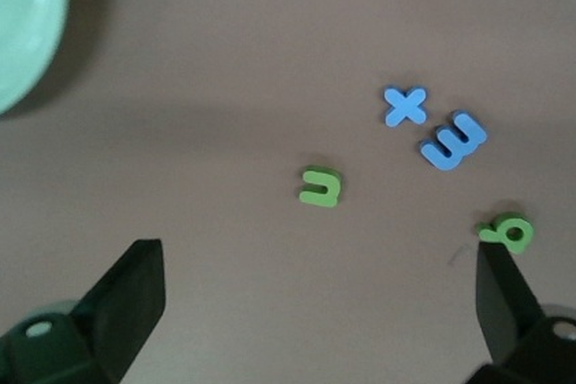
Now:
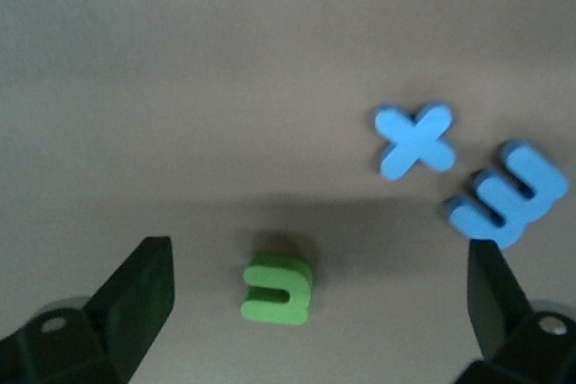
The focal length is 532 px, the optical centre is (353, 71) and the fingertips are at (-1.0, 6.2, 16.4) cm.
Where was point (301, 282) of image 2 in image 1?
[335, 182]
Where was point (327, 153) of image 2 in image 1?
[355, 110]
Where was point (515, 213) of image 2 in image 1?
[457, 150]
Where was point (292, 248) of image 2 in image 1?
[330, 162]
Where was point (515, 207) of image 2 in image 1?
[457, 146]
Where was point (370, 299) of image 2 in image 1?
[373, 196]
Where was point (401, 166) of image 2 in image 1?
[396, 119]
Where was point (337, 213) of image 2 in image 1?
[358, 144]
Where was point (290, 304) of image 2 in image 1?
[328, 194]
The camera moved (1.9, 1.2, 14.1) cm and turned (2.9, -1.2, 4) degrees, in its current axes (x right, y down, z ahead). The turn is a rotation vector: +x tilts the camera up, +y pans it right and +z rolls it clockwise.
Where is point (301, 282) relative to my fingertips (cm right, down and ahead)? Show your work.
In image 1: (335, 182)
Lens distortion: small
Corrected for the turn = (335, 182) rotated by (-2.9, 1.2, -4) degrees = (355, 211)
Parallax in y = 211 - 282 = -71 px
Pixels from centre = 211 - 71 = 140 px
Depth = (focal length · move down - pixels from centre · move ahead) / parallax = (532 · 1.2 - 140 · 14.1) / (-71) = (638.4 - 1974) / (-71) = -1335.6 / (-71) = 18.8 cm
Right of the camera = (x - centre x) · depth / focal length = (301 - 353) · 18.8 / 532 = -1.8 cm
Down from the camera = (y - centre y) · depth / focal length = (282 - 71) · 18.8 / 532 = 7.5 cm
From the fingertips = (right, down, depth) - fingertips = (-1.8, 7.5, 18.8) - (-1.0, 6.2, 16.4) = (-0.8, 1.3, 2.4) cm
Between the fingers? no
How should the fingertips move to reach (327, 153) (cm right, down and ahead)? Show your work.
In image 1: (355, 110)
Lens distortion: small
Corrected for the turn = (355, 110) rotated by (-2.9, 1.2, -4) degrees = (370, 137)
Parallax in x = 370 - 327 = 43 px
Pixels from centre = 370 - 353 = 17 px
Depth = (focal length · move right - pixels from centre · move ahead) / parallax = (532 · 1.9 - 17 · 14.1) / 43 = (1010.8 - 239.7) / 43 = 771.1 / 43 = 17.9 cm
Right of the camera = (x - centre x) · depth / focal length = (327 - 353) · 17.9 / 532 = -0.9 cm
Down from the camera = (y - centre y) · depth / focal length = (153 - 71) · 17.9 / 532 = 2.8 cm
From the fingertips = (right, down, depth) - fingertips = (-0.9, 2.8, 17.9) - (-1.0, 6.2, 16.4) = (0.1, -3.4, 1.5) cm
Between the fingers? no
